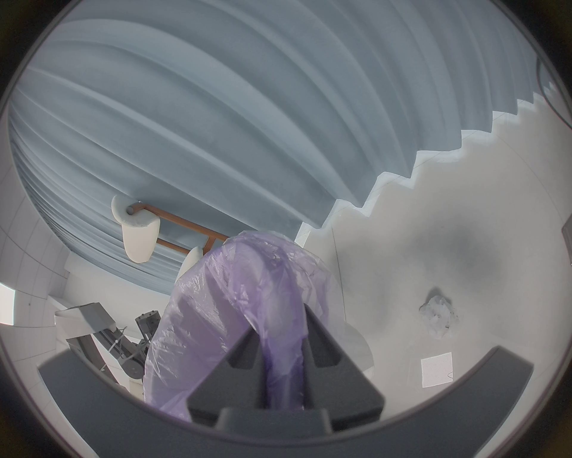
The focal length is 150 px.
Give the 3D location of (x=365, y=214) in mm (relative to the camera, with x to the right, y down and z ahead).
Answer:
(301, -56, 540)

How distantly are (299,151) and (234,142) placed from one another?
0.193 metres

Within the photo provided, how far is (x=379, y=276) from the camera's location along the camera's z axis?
0.419 meters

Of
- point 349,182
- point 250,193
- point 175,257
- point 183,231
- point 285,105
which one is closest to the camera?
point 285,105

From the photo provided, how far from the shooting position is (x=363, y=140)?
1.308 feet

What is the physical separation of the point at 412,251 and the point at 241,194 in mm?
609

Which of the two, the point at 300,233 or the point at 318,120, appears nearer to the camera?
the point at 318,120

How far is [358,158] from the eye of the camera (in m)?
0.429

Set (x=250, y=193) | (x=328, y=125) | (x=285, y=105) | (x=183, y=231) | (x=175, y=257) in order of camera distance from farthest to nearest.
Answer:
1. (x=175, y=257)
2. (x=183, y=231)
3. (x=250, y=193)
4. (x=328, y=125)
5. (x=285, y=105)

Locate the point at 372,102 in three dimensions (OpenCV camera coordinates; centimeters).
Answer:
(20.6, -30.2, 27.0)

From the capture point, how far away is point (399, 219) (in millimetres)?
429

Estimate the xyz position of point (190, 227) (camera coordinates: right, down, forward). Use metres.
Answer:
(-0.359, -0.009, 0.529)

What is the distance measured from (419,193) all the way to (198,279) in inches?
23.94

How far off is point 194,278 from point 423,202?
59.6 centimetres

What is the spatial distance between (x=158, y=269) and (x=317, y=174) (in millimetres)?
1616

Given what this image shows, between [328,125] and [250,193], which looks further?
[250,193]

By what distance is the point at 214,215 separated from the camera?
25.81 inches

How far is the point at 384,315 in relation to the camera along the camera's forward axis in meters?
0.356

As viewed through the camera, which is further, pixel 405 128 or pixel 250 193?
pixel 250 193

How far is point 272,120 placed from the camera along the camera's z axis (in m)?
0.336

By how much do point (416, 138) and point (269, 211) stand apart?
600mm

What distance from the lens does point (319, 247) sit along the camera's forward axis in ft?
2.150

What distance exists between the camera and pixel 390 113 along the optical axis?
27.2 centimetres
